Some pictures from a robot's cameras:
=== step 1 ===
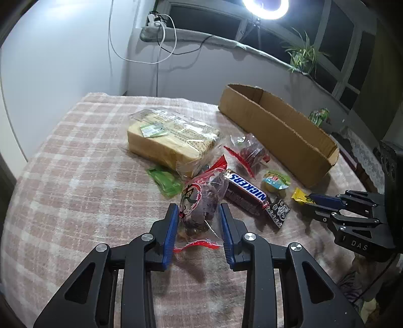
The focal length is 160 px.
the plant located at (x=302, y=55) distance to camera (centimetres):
49
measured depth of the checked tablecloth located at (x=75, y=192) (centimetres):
12
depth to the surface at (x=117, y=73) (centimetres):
44
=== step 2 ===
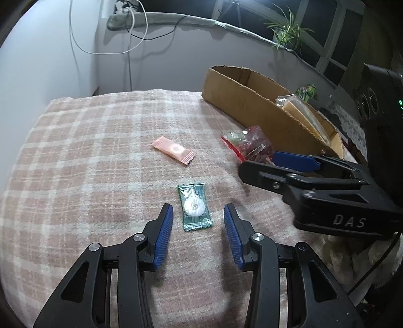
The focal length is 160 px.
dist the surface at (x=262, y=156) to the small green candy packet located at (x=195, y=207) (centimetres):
9
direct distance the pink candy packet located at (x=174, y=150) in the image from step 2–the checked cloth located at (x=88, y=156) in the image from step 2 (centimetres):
10
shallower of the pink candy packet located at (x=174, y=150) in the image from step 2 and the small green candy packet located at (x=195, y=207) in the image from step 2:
small green candy packet
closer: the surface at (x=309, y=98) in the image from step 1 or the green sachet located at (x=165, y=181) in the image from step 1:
green sachet located at (x=165, y=181) in the image from step 1
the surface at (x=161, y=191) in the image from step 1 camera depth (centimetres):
15
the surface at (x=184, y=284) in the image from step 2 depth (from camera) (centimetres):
9
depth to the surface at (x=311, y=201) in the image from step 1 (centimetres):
15
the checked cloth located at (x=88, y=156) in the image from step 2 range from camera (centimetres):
14
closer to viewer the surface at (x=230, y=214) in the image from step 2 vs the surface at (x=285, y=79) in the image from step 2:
surface at (x=230, y=214) in the image from step 2
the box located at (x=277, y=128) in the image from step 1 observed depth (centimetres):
22
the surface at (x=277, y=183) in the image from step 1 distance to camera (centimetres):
17
